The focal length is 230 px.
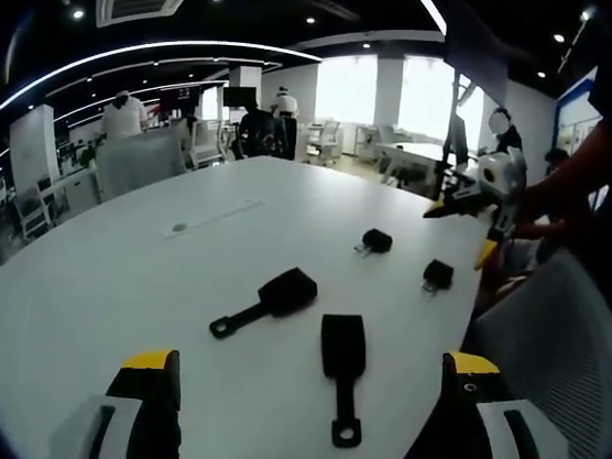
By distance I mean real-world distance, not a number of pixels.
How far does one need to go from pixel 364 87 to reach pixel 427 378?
5388 mm

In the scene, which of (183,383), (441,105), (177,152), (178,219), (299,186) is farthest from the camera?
(441,105)

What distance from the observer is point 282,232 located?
0.496 metres

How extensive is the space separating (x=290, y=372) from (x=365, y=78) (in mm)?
5462

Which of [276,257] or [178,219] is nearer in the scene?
[276,257]

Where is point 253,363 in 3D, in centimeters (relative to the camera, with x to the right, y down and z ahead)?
(-6.2, 15.5, 23.4)

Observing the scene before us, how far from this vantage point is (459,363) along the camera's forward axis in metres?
0.073

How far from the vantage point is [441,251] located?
1.465 feet

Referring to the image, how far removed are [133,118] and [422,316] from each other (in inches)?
115.33

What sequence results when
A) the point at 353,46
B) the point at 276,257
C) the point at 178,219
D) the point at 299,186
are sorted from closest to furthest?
the point at 276,257
the point at 178,219
the point at 299,186
the point at 353,46

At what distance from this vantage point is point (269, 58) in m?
5.071

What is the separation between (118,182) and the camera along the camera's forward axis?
2.580 ft

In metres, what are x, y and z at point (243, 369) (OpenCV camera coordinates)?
(-0.072, 0.159, 0.226)

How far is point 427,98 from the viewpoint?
355.1 cm

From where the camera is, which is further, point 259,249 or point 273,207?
point 273,207

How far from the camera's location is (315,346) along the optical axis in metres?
0.259

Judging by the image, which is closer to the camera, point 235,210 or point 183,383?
point 183,383

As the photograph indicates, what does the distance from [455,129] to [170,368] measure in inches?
45.76

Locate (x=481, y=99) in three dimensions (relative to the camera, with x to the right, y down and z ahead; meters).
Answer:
(3.035, -2.332, 2.728)

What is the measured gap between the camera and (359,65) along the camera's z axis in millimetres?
4196

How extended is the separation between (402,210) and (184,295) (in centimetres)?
57.6

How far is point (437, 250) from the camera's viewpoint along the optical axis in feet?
1.473

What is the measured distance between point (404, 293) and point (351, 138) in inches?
197.88
